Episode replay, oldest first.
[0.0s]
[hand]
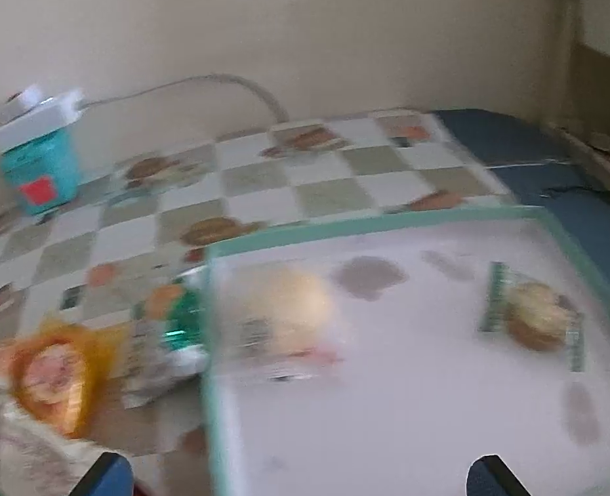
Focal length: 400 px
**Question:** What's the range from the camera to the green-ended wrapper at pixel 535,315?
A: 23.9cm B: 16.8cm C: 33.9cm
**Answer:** A: 23.9cm

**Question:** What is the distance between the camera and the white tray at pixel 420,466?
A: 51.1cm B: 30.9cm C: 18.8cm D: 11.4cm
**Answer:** C: 18.8cm

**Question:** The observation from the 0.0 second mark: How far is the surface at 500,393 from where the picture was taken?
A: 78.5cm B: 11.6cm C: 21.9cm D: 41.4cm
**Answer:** C: 21.9cm

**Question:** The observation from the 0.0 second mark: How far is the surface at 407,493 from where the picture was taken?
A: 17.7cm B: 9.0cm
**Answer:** A: 17.7cm

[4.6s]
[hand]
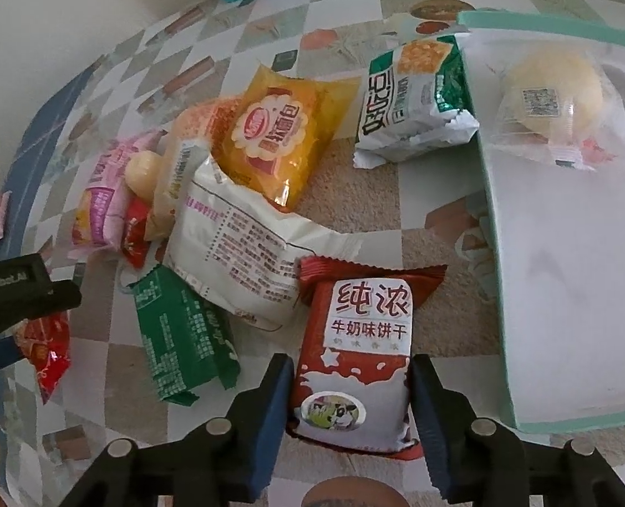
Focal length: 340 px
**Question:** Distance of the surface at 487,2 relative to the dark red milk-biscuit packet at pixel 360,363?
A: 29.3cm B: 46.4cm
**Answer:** A: 29.3cm

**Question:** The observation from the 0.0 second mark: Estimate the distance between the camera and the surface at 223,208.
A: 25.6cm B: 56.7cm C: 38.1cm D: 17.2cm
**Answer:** C: 38.1cm

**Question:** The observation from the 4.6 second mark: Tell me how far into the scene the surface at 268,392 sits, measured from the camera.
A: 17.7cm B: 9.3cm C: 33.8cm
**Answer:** B: 9.3cm

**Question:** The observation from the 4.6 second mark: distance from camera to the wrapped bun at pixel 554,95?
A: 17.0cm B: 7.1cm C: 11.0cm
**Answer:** C: 11.0cm

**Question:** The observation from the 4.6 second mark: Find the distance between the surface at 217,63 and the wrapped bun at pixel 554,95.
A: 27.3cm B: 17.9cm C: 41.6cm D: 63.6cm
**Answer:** A: 27.3cm

